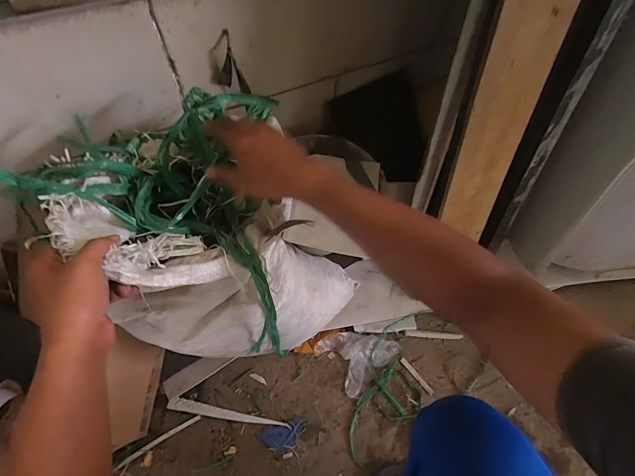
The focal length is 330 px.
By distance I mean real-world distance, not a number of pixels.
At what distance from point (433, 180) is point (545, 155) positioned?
203 mm

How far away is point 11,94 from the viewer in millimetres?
451

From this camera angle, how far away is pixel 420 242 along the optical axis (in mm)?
346

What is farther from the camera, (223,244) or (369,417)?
(369,417)

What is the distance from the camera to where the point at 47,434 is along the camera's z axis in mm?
248

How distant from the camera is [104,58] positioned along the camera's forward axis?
0.477m

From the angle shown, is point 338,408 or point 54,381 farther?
point 338,408

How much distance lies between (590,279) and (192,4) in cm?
113.9

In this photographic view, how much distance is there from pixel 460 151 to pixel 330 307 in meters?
0.409

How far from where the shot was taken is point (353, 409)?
76.1 cm

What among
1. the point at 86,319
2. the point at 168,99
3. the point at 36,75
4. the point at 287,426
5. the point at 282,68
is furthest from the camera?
the point at 287,426

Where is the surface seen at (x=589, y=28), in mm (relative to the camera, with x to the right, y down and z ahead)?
(392, -303, 470)

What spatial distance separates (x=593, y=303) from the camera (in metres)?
1.038

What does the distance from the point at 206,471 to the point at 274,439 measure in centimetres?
15.4

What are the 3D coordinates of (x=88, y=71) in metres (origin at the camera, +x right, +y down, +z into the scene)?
(-0.336, -0.244, 0.478)

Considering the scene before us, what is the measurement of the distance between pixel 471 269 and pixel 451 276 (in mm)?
23

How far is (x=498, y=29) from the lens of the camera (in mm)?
427

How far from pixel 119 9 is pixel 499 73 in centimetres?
54.1

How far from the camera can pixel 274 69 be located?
0.634m

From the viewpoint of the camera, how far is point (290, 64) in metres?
0.644

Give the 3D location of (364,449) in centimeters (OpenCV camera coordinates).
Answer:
(10.4, 46.8, 72.2)

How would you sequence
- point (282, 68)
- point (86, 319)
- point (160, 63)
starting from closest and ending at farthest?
1. point (86, 319)
2. point (160, 63)
3. point (282, 68)

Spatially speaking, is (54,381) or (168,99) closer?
(54,381)
